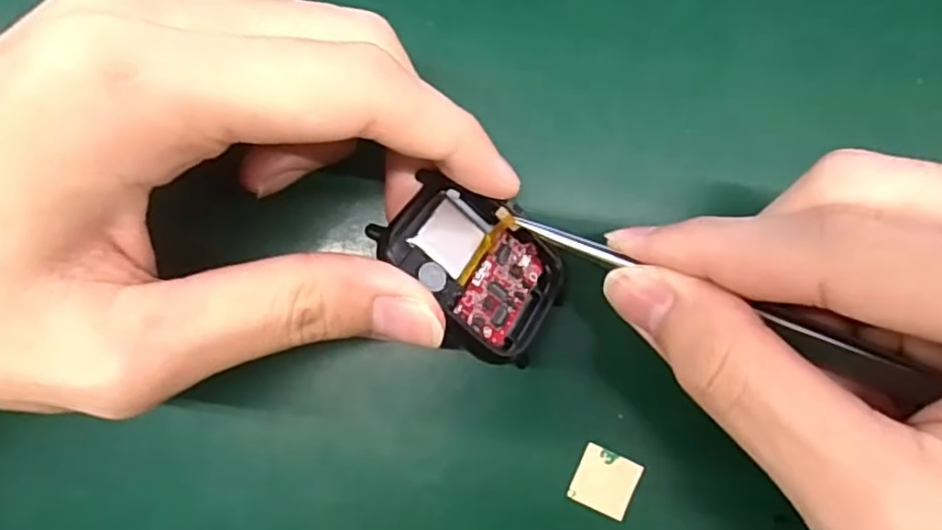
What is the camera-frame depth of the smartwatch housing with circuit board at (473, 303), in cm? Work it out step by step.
Opposite edges: (391, 220), (527, 363)
Real size across the view ≈ 5.0 cm
Size in pixels = sqrt((527 - 391)^2 + (363 - 220)^2) = 197 px
Focal length ≈ 630 px
Distance = focal length * real size / size in pixels = 630 * 5.0 / 197 = 16.0 cm
